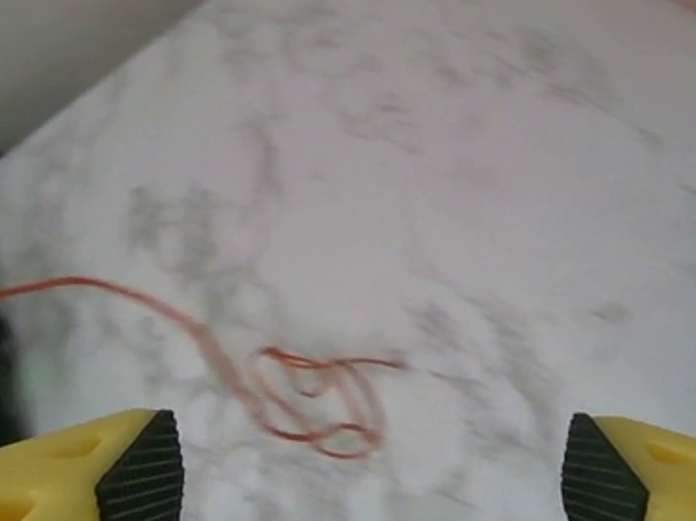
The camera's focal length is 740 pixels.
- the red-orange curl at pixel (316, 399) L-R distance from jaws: Left by 1 in
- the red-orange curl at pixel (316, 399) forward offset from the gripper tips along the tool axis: 8 in
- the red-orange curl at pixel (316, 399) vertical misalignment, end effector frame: Down by 7 in
